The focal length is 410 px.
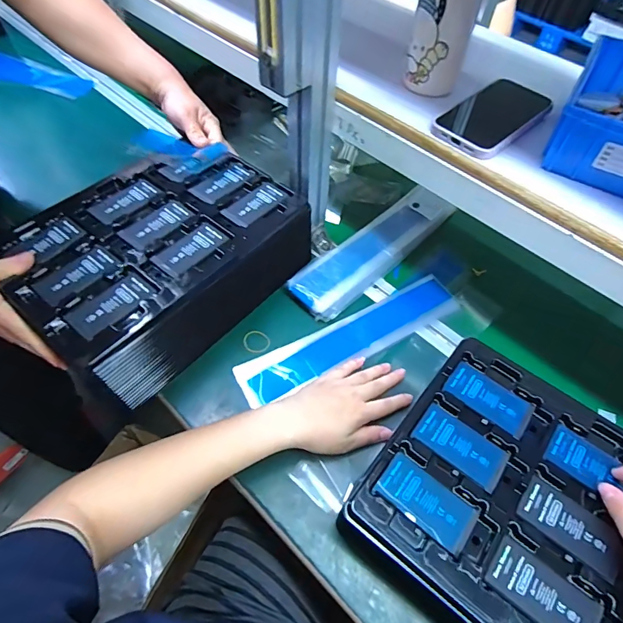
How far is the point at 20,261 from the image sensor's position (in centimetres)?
47.1

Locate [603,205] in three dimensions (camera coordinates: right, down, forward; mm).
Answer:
(287, -104, 396)

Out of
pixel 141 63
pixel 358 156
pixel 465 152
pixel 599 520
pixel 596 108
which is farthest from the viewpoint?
pixel 358 156

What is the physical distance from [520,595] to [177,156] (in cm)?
62.6

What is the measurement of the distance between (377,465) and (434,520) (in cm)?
6.4

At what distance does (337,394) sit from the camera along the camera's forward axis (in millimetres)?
465

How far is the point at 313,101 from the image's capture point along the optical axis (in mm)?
466

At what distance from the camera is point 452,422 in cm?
39.4

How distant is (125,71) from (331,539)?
2.127 ft

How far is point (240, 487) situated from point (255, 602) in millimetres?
163

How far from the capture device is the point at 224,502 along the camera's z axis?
76.0 centimetres

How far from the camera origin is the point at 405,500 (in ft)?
1.156

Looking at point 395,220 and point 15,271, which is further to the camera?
point 395,220

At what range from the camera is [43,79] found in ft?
3.457

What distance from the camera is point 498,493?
358mm

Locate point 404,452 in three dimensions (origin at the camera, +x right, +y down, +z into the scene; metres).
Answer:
(0.087, 0.131, 0.376)

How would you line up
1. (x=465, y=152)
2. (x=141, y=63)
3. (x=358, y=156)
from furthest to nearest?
(x=358, y=156), (x=141, y=63), (x=465, y=152)

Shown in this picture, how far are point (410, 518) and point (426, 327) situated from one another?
0.282 metres

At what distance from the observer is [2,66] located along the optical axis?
3.088ft

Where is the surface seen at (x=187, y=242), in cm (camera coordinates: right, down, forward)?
(-14.6, -8.1, 50.0)

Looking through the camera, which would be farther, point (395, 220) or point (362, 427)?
point (395, 220)

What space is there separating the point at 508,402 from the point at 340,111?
0.380 meters

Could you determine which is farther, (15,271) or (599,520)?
(15,271)
